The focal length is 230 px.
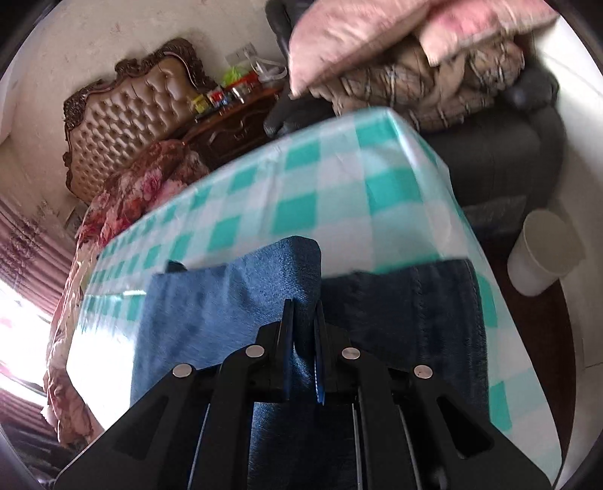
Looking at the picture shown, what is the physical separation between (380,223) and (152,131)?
173.0cm

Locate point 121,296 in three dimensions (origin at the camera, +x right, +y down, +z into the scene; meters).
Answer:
(-0.420, 0.109, 0.405)

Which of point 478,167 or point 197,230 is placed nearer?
point 197,230

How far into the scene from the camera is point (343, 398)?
64 millimetres

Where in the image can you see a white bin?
(543,256)

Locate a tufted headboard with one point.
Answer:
[124,113]

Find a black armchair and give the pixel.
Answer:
(497, 150)

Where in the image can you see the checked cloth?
[339,180]

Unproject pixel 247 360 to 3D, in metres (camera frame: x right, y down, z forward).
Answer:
(-0.019, 0.039, 0.072)

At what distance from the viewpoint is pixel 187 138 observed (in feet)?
3.133

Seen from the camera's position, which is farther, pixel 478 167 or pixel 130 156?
pixel 130 156

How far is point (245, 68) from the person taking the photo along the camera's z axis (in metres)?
0.961

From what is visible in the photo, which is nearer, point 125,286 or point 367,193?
point 367,193

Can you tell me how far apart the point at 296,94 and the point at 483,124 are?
0.460m

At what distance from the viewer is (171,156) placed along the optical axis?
1.054 meters

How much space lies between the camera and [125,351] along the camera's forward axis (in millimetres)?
300

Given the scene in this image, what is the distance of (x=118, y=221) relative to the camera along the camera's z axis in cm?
87.5

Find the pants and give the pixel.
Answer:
(211, 312)

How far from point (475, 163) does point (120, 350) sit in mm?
852

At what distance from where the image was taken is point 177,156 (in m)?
1.078

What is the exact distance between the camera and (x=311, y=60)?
1.219 feet

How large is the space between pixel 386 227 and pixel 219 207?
0.268m

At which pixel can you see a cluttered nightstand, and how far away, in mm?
[233, 117], 874 mm
